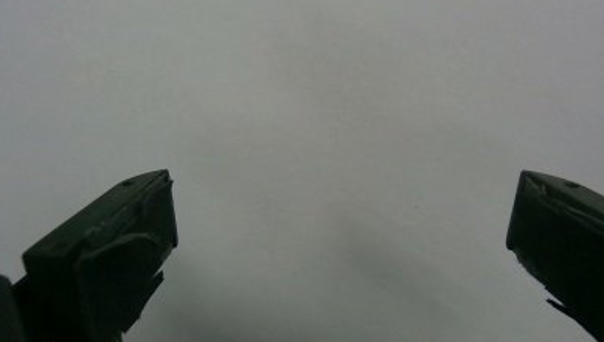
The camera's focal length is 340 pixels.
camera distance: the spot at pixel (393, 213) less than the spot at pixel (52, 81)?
Yes
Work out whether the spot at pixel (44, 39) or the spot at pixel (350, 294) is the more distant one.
The spot at pixel (44, 39)
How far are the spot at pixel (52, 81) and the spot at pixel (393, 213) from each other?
19.7 centimetres
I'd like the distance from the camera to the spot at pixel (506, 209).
15.7 centimetres
